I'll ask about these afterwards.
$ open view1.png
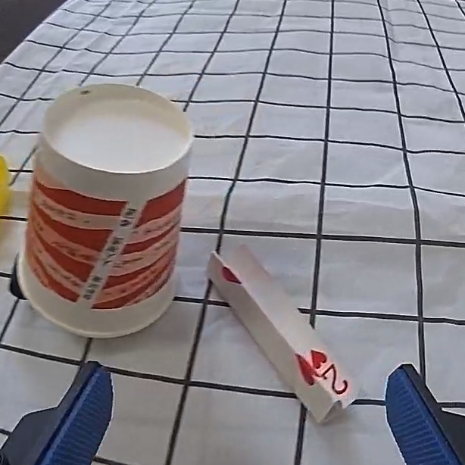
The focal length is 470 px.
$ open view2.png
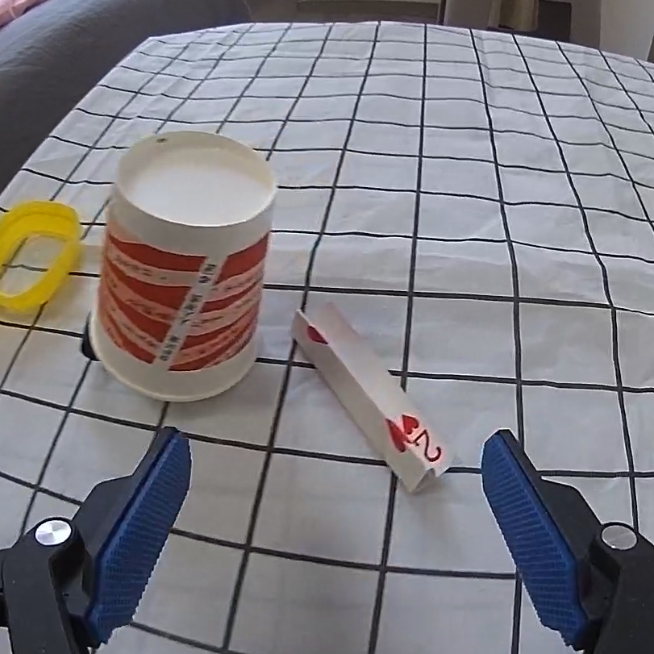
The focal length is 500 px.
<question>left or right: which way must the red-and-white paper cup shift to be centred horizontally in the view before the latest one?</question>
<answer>right</answer>
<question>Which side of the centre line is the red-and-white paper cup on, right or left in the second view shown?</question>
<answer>left</answer>
